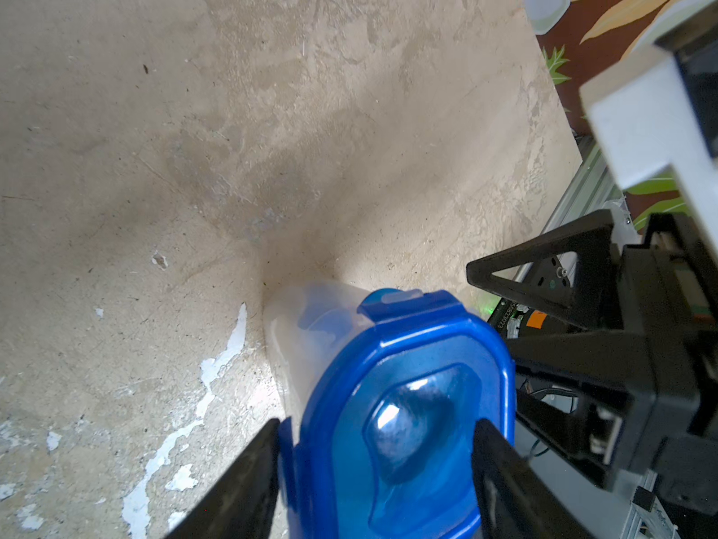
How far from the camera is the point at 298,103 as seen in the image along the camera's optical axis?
0.22 meters

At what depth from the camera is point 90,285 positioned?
174 millimetres

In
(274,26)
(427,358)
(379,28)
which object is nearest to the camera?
(427,358)

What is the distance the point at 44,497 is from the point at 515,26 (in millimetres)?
517

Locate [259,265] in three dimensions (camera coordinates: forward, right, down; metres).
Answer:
(0.213, -0.068, -0.003)

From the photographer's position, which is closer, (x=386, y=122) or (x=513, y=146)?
(x=386, y=122)

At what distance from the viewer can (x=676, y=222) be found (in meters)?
0.13

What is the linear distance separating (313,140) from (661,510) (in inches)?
31.77

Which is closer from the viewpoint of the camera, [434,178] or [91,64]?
[91,64]

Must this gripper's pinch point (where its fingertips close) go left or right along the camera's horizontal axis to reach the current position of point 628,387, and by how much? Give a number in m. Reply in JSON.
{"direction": "right", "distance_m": 0.075}

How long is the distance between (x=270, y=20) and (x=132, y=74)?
0.09 metres

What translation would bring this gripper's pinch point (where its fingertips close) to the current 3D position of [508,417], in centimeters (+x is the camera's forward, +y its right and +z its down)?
(0.6, 4.5, -0.2)

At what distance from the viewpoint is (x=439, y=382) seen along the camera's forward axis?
9.5 centimetres

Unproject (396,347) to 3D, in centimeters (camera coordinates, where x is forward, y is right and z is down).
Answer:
(8.4, 1.1, 2.0)

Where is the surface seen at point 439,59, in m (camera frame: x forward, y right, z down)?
(0.274, 0.076, -0.182)

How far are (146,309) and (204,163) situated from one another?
8.9 cm

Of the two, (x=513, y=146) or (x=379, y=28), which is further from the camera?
(x=513, y=146)

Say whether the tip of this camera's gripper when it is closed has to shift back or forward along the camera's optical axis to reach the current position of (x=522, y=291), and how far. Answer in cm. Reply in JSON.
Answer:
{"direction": "forward", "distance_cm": 8.9}

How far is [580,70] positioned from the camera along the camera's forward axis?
1.262ft

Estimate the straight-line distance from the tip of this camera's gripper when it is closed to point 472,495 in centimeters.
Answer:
4.2

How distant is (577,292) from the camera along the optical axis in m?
0.17

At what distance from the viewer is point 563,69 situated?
39.8 centimetres

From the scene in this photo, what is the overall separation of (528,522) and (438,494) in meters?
0.04

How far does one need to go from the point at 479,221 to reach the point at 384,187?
0.12 metres

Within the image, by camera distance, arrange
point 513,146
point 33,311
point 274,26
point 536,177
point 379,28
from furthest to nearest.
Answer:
point 536,177, point 513,146, point 379,28, point 274,26, point 33,311

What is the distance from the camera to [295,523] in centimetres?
8.3

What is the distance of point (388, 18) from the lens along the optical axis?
0.25 m
